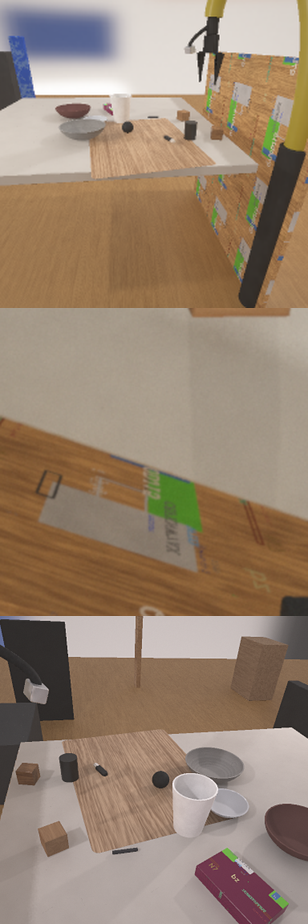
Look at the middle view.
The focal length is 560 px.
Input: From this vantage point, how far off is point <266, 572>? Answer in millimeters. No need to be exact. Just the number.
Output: 574
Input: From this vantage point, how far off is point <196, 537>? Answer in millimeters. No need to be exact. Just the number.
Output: 584
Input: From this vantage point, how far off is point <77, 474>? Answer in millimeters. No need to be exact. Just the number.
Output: 613
